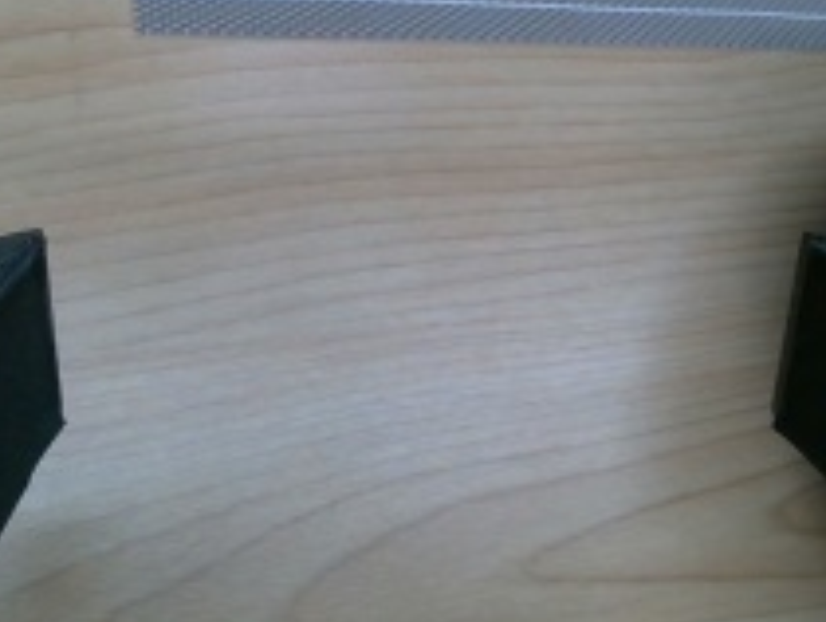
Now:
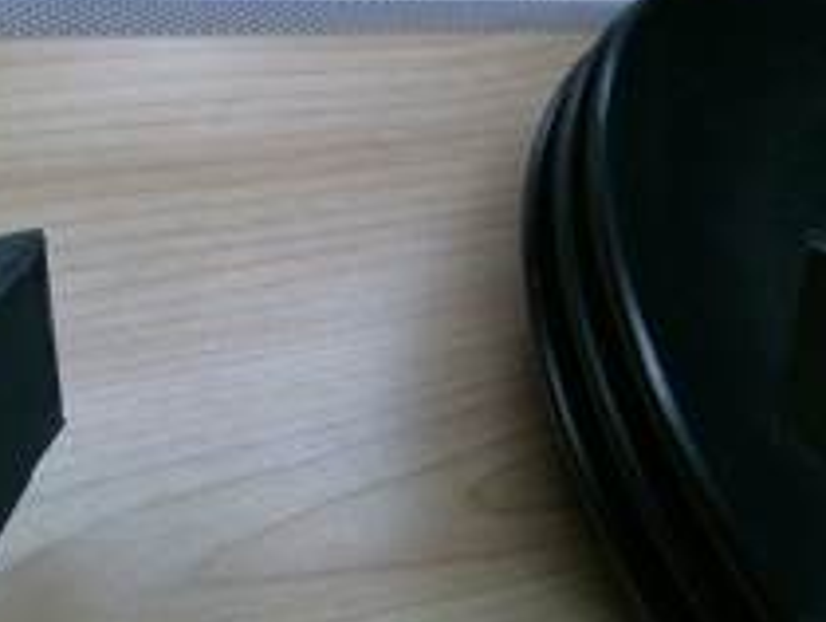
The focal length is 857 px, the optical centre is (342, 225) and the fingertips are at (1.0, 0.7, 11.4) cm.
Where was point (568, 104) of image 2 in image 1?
out of view
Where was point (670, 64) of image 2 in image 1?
out of view
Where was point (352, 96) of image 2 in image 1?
[622, 108]
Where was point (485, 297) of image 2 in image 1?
[772, 315]
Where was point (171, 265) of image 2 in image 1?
[471, 266]
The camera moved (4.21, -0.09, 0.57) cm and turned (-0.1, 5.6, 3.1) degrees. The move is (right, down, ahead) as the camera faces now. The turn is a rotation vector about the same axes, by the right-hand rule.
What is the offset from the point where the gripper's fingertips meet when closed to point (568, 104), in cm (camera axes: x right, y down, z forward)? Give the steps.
In image 1: out of view, so can't triangulate
Depth ~ 16.1 cm
Right of the camera = (x - centre x) * depth / focal length = (568 - 342) * 16.1 / 857 = 4.2 cm
Down from the camera = (y - centre y) * depth / focal length = (104 - 225) * 16.1 / 857 = -2.3 cm
From the fingertips = (right, down, depth) - fingertips = (4.2, -2.3, 16.1) - (1.0, 0.7, 11.4) = (3.2, -3.0, 4.7) cm
Is that point where the fingertips would close? no
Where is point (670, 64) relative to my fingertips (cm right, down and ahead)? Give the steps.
In image 1: out of view, so can't triangulate
Depth ~ 17.9 cm
Right of the camera = (x - centre x) * depth / focal length = (670 - 342) * 17.9 / 857 = 6.9 cm
Down from the camera = (y - centre y) * depth / focal length = (64 - 225) * 17.9 / 857 = -3.4 cm
From the fingertips = (right, down, depth) - fingertips = (6.9, -3.4, 17.9) - (1.0, 0.7, 11.4) = (5.9, -4.1, 6.5) cm
Is that point where the fingertips would close? no
